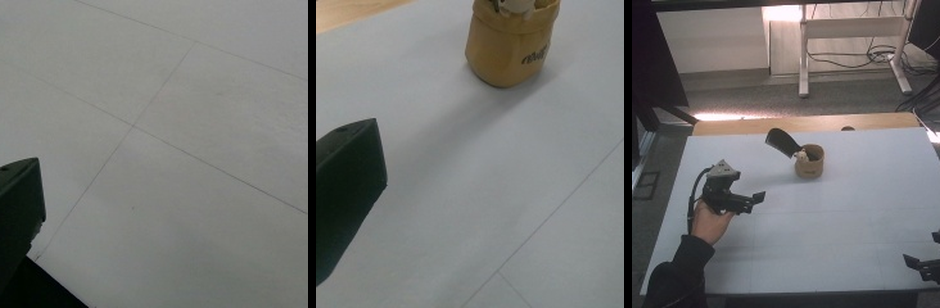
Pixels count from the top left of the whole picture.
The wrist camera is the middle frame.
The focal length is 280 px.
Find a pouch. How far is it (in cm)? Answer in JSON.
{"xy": [510, 44], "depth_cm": 23.8}
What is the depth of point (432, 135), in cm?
23.7
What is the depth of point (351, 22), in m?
0.341
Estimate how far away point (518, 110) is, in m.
0.266
